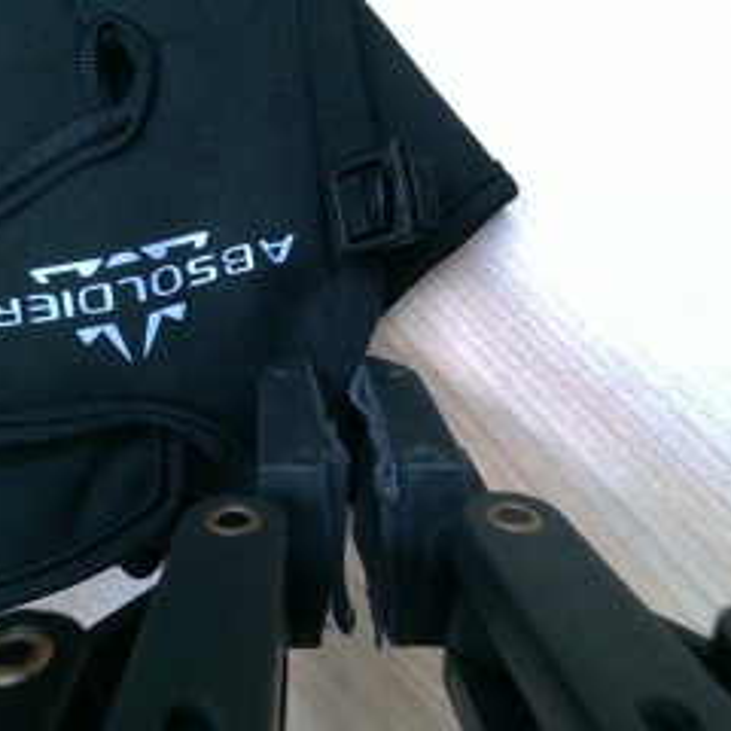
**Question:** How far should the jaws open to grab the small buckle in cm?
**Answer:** 1.2 centimetres

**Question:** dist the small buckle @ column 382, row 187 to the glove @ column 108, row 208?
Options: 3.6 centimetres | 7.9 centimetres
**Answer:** 3.6 centimetres

